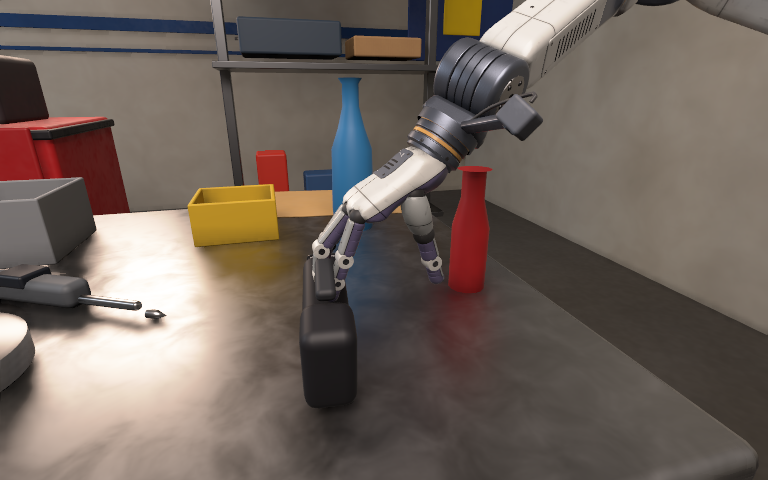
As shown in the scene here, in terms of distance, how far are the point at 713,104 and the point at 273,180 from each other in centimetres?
227.8

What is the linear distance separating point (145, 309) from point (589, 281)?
8.427ft

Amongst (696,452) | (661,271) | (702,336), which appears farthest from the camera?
(661,271)

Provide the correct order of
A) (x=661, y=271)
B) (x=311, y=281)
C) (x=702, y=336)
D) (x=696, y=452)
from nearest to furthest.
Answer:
(x=696, y=452)
(x=311, y=281)
(x=702, y=336)
(x=661, y=271)

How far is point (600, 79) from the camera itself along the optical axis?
278.1 cm

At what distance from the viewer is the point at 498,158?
4.11 m

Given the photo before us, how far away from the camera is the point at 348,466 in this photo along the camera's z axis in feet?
0.99

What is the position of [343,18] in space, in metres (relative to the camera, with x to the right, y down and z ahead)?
(-0.398, -2.178, 3.947)

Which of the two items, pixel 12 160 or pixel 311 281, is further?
pixel 12 160

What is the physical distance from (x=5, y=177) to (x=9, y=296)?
0.96 m

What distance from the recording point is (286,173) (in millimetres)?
1788

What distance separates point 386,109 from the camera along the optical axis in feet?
14.29

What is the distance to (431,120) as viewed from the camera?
0.38 m

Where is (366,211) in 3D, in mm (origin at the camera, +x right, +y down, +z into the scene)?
(-16, -26, 372)

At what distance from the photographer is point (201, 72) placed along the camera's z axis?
3.77 m

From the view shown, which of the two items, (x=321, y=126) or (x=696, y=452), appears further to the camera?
(x=321, y=126)

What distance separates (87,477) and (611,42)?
3289mm

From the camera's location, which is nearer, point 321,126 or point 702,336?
point 702,336

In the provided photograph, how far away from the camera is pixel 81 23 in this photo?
3397 millimetres

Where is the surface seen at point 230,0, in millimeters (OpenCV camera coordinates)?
(-1395, -2176, 3647)

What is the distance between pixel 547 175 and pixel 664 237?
1155mm

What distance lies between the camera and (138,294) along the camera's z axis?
1.836 feet

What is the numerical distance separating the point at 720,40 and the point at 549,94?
51.74 inches
